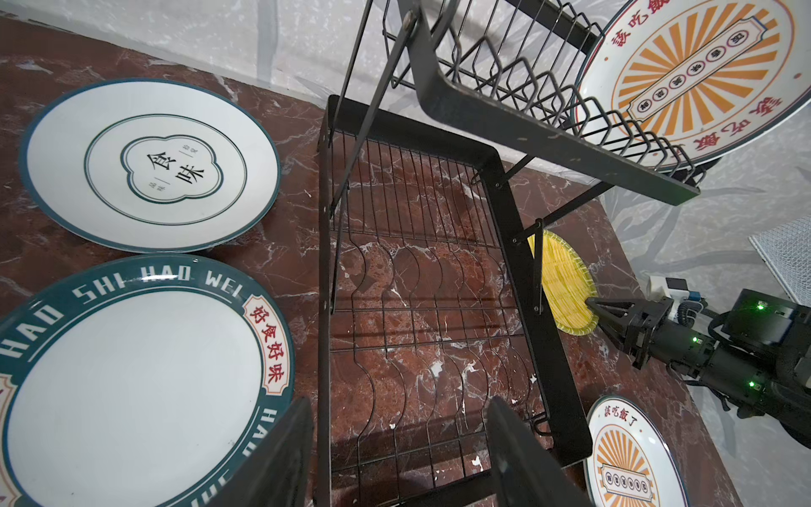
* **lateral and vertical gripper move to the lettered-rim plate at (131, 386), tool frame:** 8.2 inches to the left / 3.8 inches down.
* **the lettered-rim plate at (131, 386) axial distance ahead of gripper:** 3.5 inches.
